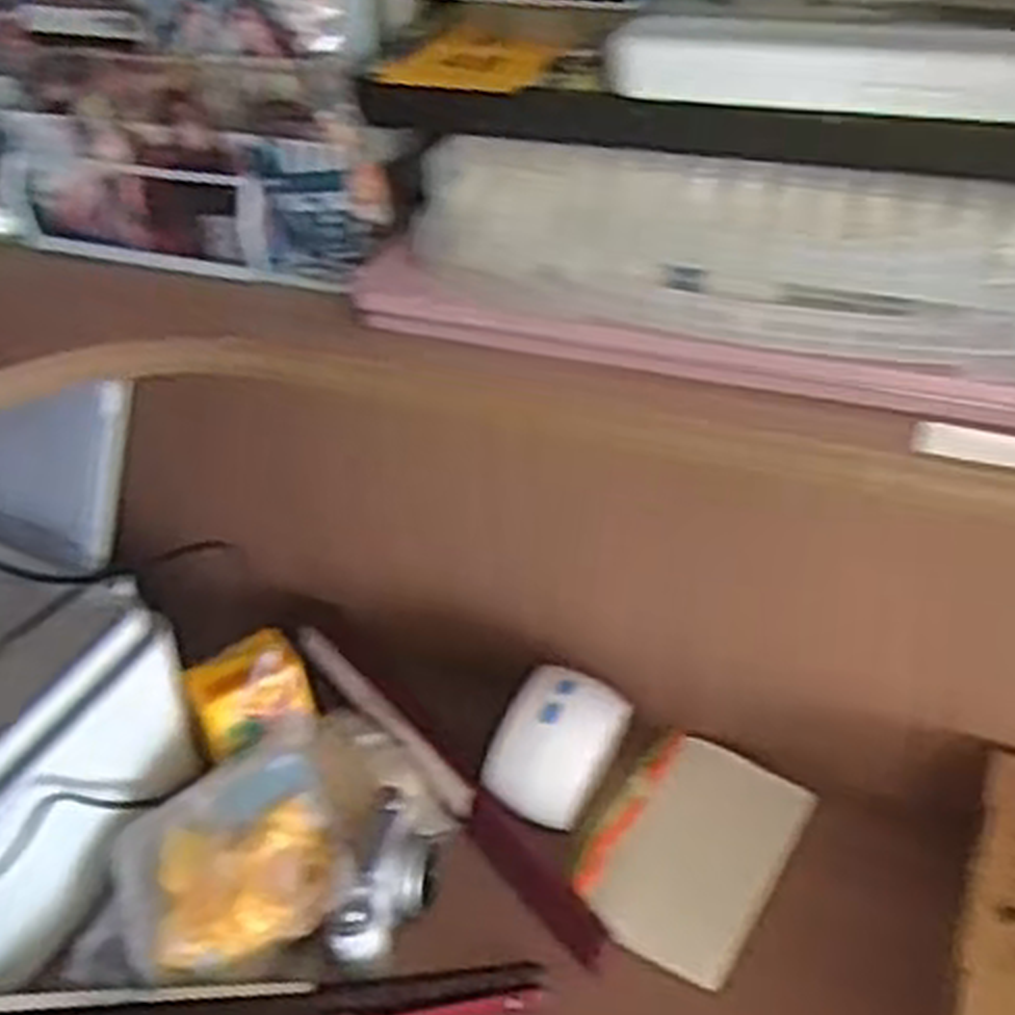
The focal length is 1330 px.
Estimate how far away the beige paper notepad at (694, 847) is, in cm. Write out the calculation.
Opposite edges: (742, 755), (637, 957)
Real size ~ 14.2 cm
Size in the image = sqrt((742 - 637)**2 + (957 - 755)**2) = 228 px
Distance from the camera = focal length * real size / size in the image = 1330 * 14.2 / 228 = 82.8 cm
